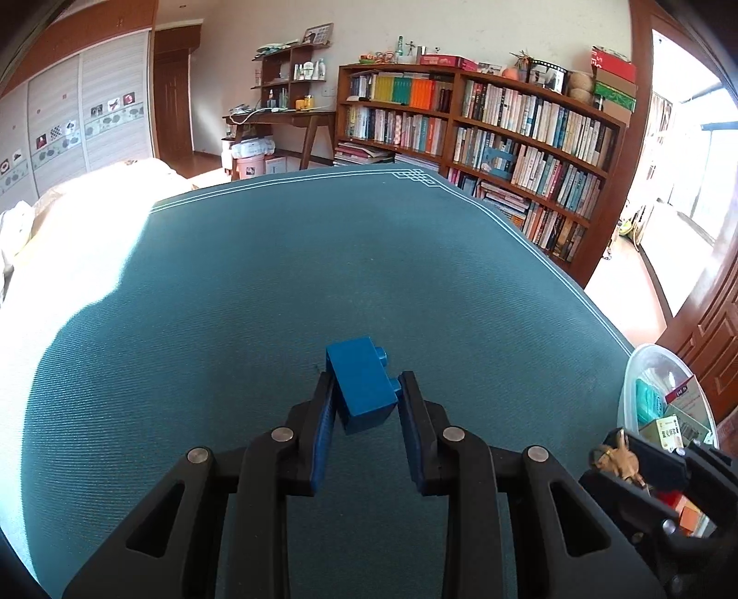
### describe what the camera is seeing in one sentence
A black gripper holds a small blue block above a dark teal surface in a sunlit room, with full bookshelves at the back and a tub of small items on the right.

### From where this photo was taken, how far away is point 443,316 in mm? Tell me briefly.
Roughly 220 mm from the viewpoint.

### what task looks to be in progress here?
picking up and moving an object

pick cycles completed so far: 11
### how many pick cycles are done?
11 pick cycles are done so far.

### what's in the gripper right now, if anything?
a blue toy building block

